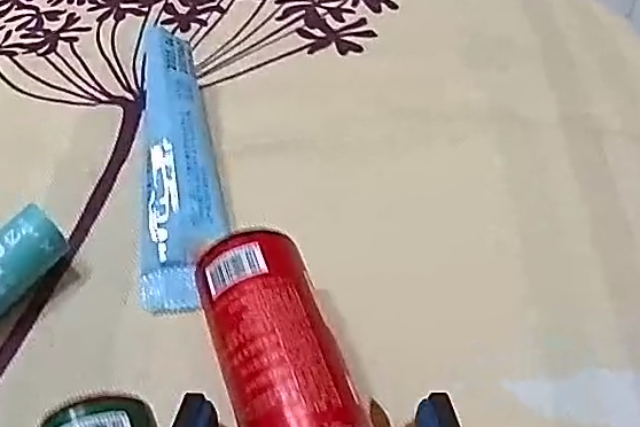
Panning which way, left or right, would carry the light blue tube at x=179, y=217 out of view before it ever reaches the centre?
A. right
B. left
A
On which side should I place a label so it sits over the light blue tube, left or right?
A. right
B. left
B
